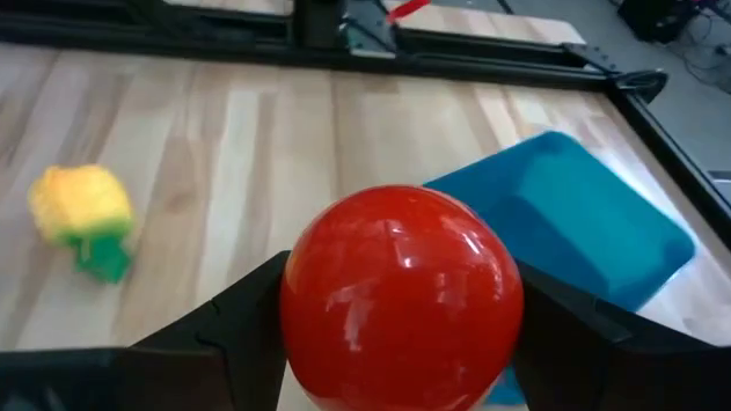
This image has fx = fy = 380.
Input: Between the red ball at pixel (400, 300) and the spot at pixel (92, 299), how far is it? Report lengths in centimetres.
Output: About 23.1 centimetres, straight-line.
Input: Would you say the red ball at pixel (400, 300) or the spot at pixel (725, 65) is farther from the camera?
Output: The spot at pixel (725, 65) lies farther out.
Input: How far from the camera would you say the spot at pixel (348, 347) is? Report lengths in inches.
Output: Around 2.8 inches.
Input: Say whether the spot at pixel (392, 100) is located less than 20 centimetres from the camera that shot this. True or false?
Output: False.
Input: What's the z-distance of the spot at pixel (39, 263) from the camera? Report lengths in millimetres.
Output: Looks like 230 millimetres.
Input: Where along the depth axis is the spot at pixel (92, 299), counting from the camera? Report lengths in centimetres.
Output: Depth: 22.3 centimetres.
